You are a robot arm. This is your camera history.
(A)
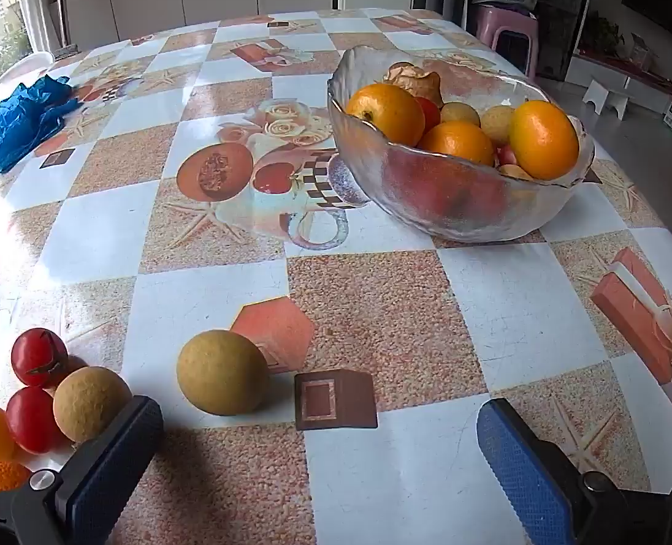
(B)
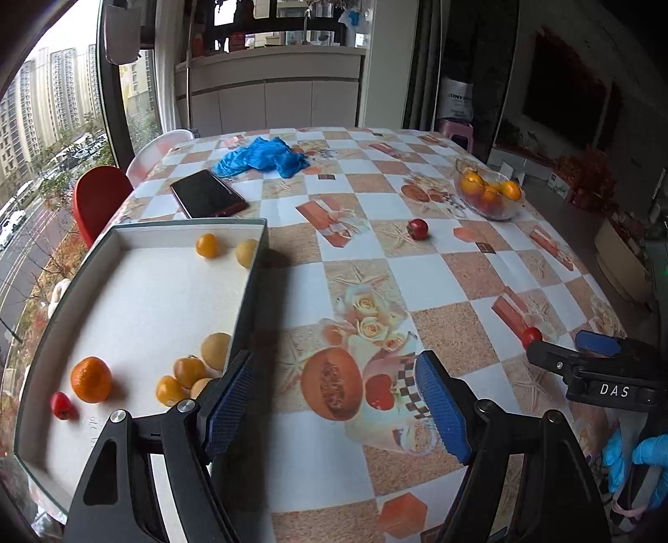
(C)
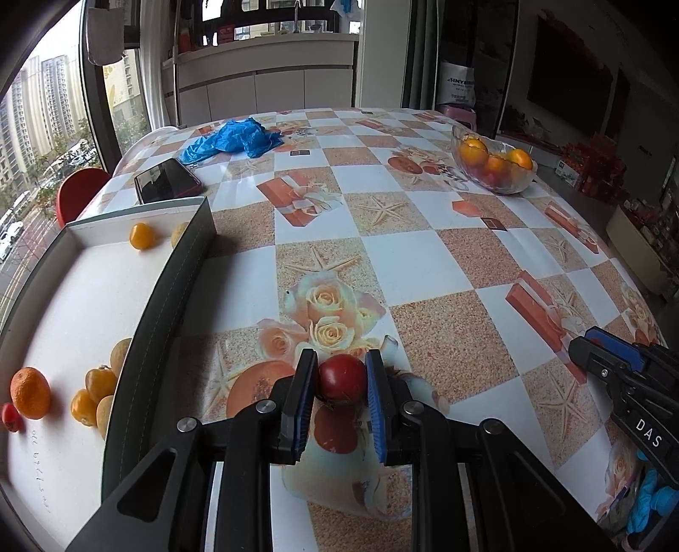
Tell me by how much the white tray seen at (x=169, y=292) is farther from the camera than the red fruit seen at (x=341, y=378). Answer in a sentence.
Behind the red fruit seen at (x=341, y=378), at a greater camera distance, sits the white tray seen at (x=169, y=292), by 0.8 inches.

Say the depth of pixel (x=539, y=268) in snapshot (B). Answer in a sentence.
The range from the camera to pixel (x=539, y=268) in snapshot (B) is 10.5 inches.

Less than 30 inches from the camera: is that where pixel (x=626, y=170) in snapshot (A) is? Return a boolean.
false

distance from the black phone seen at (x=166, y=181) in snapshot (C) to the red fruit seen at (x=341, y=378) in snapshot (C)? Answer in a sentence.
Measured point to point, the black phone seen at (x=166, y=181) in snapshot (C) and the red fruit seen at (x=341, y=378) in snapshot (C) are 12.5 inches apart.

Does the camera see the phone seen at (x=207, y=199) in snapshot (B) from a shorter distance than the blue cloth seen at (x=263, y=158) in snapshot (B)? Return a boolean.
true

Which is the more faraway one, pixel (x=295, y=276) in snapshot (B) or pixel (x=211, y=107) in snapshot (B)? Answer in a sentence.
Of pixel (x=295, y=276) in snapshot (B) and pixel (x=211, y=107) in snapshot (B), the more distant from the viewpoint is pixel (x=211, y=107) in snapshot (B).

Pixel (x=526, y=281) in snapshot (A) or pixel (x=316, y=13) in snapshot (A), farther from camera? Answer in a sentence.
Between pixel (x=316, y=13) in snapshot (A) and pixel (x=526, y=281) in snapshot (A), the one that lies farther from the camera is pixel (x=316, y=13) in snapshot (A).

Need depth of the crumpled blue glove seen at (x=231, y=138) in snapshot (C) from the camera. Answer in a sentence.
The camera depth at the crumpled blue glove seen at (x=231, y=138) in snapshot (C) is 11.9 inches.

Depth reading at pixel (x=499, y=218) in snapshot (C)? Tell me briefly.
Pixel (x=499, y=218) in snapshot (C) sits 9.2 inches from the camera.

